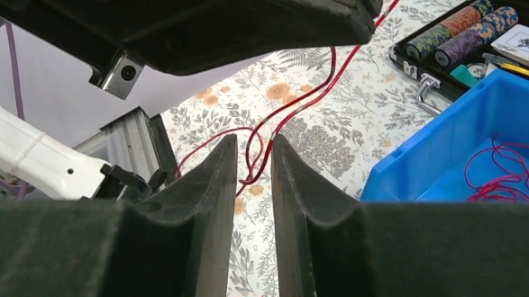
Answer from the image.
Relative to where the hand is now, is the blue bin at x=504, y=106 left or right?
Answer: right
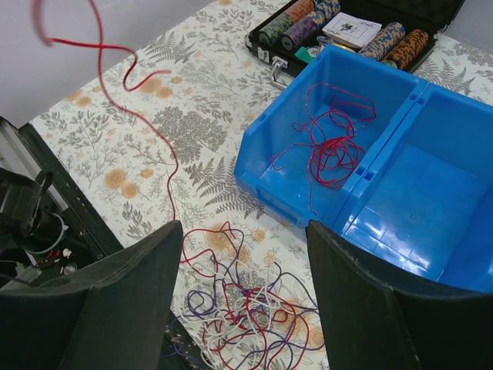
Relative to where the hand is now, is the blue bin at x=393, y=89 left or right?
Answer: right
